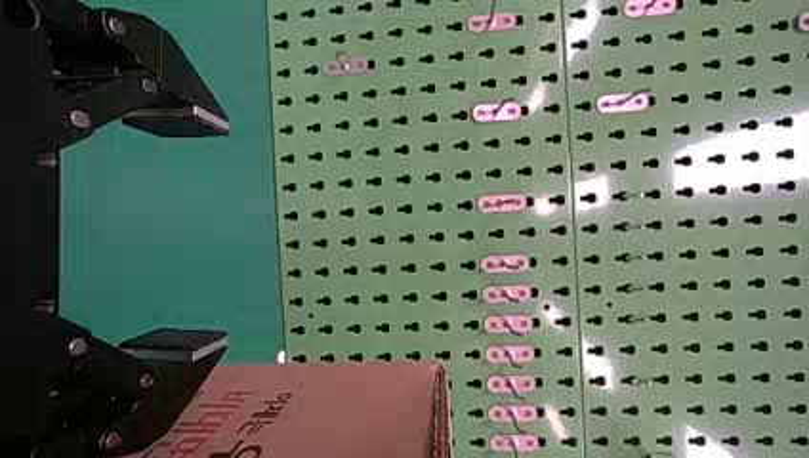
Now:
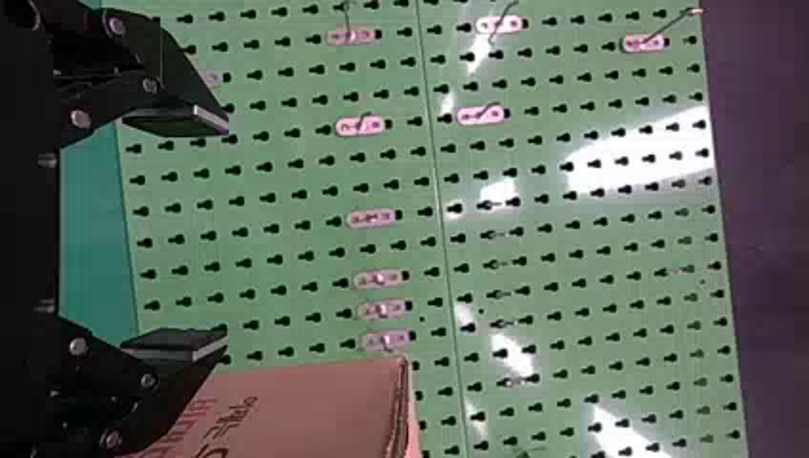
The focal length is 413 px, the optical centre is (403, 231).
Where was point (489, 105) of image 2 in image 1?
[634, 93]
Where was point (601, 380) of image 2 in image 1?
[741, 391]
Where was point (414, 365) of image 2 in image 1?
[536, 351]
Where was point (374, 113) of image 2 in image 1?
[511, 100]
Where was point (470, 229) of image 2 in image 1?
[603, 220]
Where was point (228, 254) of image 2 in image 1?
[363, 231]
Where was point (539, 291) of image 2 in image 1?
[674, 288]
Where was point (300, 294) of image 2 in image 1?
[429, 273]
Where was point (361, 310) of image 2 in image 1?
[486, 292]
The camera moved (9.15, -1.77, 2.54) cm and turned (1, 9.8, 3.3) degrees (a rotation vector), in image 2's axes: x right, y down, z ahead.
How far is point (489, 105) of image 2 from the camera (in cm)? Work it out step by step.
In image 1: (634, 93)
Lens distortion: small
Without the rotation = (634, 93) rotated by (-1, -9.8, -3.3) degrees = (540, 101)
Parallax in x = 540 - 489 = 51 px
Pixels from centre = 540 - 403 = 137 px
Depth = (focal length × move right - pixels from centre × move ahead) / parallax = (413 × 9.15 - 137 × 2.54) / 51 = (3778.95 - 347.98) / 51 = 3430.97 / 51 = 67.3 cm
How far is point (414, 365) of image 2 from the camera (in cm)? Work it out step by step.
In image 1: (536, 351)
Lens distortion: small
Without the rotation = (536, 351) rotated by (-1, -9.8, -3.3) degrees = (468, 348)
Parallax in x = 468 - 414 = 54 px
Pixels from centre = 468 - 403 = 65 px
Depth = (focal length × move right - pixels from centre × move ahead) / parallax = (413 × 9.15 - 65 × 2.54) / 54 = (3778.95 - 165.1) / 54 = 3613.85 / 54 = 66.9 cm
